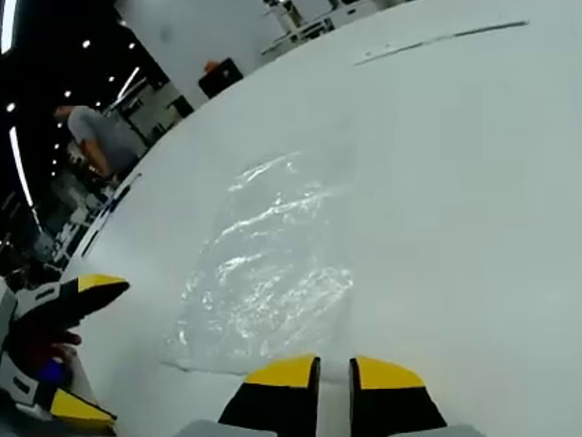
lens-to-surface at (277,155) distance	13.5 inches
farther from viewpoint the surface at (478,268) vs the surface at (497,117)	the surface at (497,117)
range to the surface at (493,140)	6.3 inches
the surface at (369,345) depth value	5.0 inches
distance from camera to the surface at (406,162)	7.8 inches
the surface at (382,355) range from camera	4.7 inches
distance from the surface at (277,155) to the surface at (493,140)	9.4 inches
